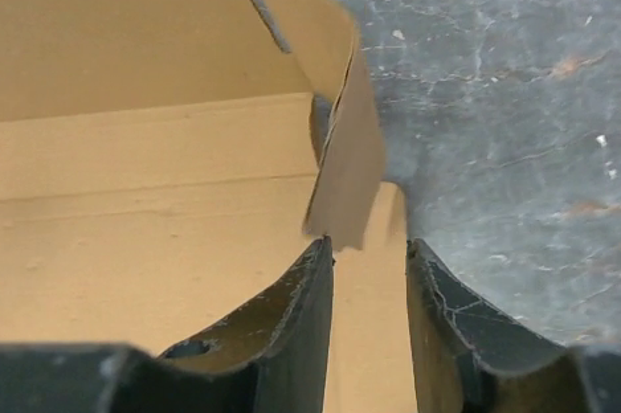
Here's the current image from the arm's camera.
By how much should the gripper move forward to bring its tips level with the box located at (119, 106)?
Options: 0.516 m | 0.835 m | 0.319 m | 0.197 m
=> 0.197 m
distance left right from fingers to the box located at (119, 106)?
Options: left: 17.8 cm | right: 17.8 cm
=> left: 17.8 cm
